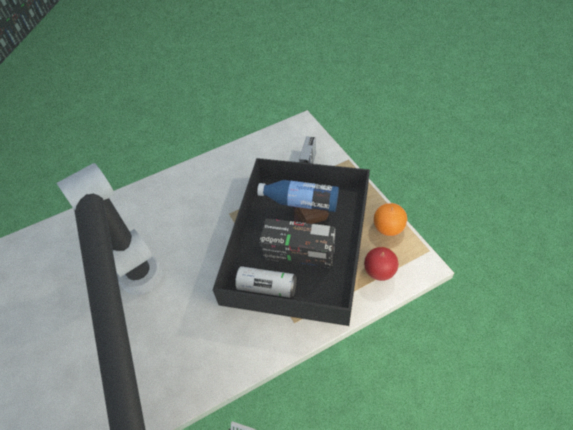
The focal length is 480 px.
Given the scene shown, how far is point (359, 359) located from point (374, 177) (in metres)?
0.91

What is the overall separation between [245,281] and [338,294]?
8.41 inches

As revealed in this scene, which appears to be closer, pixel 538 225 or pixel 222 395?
pixel 222 395

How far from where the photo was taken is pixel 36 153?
8.461 feet

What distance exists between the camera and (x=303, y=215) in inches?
46.53

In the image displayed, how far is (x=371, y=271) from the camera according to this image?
1.07m

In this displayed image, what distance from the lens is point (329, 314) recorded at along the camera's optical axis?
101.6cm

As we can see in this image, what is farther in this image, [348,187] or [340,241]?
[348,187]

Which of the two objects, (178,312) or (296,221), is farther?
(296,221)

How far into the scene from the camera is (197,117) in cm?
267.0

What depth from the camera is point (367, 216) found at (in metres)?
1.22

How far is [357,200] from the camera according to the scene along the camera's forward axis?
125.2 centimetres

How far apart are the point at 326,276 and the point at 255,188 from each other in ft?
1.06

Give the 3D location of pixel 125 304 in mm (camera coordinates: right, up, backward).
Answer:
(-376, -208, -1118)

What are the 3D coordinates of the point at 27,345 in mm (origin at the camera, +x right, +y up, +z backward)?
(-579, -293, -1071)

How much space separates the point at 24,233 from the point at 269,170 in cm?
67.1

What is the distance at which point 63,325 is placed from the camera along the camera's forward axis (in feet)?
3.59
